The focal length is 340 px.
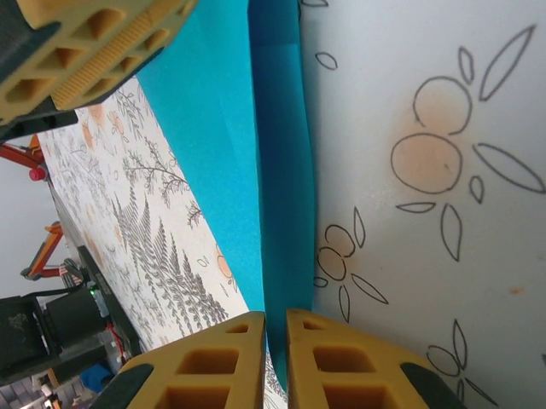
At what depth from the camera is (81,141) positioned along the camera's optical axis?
0.28 m

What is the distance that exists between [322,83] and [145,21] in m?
0.05

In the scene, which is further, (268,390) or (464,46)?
(268,390)

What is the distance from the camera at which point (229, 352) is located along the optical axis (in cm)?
7.2

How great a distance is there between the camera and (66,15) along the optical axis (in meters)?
0.06

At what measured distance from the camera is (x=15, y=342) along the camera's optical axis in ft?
1.18

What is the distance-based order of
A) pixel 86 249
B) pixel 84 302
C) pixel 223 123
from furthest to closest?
pixel 86 249 → pixel 84 302 → pixel 223 123

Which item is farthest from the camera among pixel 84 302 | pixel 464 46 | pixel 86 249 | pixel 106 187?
pixel 86 249

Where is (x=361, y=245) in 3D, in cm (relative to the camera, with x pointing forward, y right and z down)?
(7.7, 2.0, 1.0)

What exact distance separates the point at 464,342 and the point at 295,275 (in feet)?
0.13

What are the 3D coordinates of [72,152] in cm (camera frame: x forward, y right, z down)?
(32.3, -19.5, -4.9)

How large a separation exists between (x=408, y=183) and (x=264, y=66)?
1.54 inches

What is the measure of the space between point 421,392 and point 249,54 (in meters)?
0.07

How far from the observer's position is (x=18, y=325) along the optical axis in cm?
37.1

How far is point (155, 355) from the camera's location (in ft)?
0.22

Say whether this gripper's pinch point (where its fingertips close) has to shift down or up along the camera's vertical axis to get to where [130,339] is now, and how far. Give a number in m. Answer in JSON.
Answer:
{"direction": "down", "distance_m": 0.118}

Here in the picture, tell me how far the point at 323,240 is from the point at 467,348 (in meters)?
0.04

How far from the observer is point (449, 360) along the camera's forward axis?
0.07 meters

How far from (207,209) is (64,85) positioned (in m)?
0.06

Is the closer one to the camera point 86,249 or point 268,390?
point 268,390

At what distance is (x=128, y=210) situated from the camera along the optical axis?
0.744 feet

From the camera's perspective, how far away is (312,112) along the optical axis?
7.5 cm

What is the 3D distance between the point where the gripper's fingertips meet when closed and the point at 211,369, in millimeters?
24

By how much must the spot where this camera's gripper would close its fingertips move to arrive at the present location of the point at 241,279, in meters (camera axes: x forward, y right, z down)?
(0.022, -0.012, -0.008)

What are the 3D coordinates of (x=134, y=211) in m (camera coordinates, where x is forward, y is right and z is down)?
(0.217, -0.090, 0.005)

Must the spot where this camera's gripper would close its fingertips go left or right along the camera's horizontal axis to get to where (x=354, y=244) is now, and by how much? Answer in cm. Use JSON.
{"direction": "right", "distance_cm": 1.8}

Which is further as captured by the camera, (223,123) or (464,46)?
(223,123)
